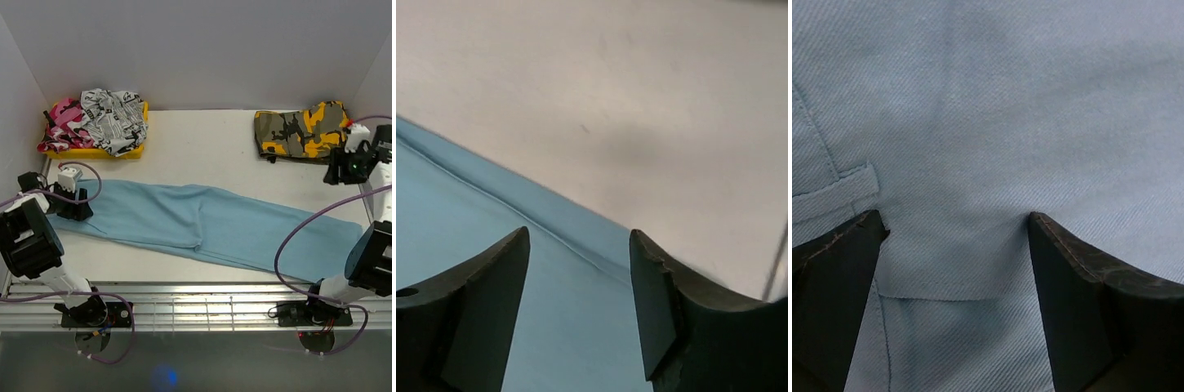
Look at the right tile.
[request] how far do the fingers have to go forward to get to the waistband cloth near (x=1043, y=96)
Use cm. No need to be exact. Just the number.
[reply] 3
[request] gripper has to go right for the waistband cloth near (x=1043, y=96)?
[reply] Yes.
